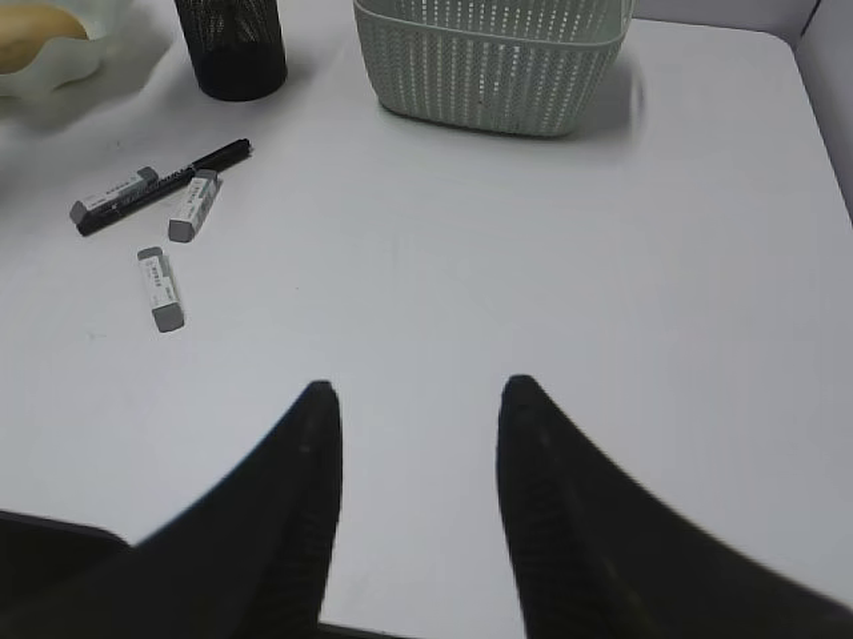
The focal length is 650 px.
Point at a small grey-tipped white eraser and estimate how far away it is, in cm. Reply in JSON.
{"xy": [147, 176], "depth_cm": 45.7}
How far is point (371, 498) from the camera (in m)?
0.332
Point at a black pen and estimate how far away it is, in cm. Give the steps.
Location: (223, 159)
Opposite edges: (77, 229), (250, 144)
Span in the image = sqrt((250 - 77)**2 + (229 - 144)**2) = 193 px
Real span ~ 13.0 cm
Depth = focal length * real span / span in the image = 650 * 13.0 / 193 = 43.8 cm
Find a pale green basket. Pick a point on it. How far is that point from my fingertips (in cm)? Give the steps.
Where the fingertips would meet: at (422, 432), depth ~ 12.1 cm
Pale green basket: at (493, 65), depth ~ 45.8 cm
Ahead = object depth - fingertip depth = 45.8 - 12.1 = 33.7 cm
Right of the fingertips ~ 4.6 cm
Down from the fingertips ~ -18.6 cm
Straight-line distance = sqrt(ahead**2 + right**2 + down**2) = sqrt(33.7**2 + 4.6**2 + (-18.6)**2) = 38.8 cm
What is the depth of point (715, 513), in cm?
33.1
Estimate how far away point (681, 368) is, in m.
0.383
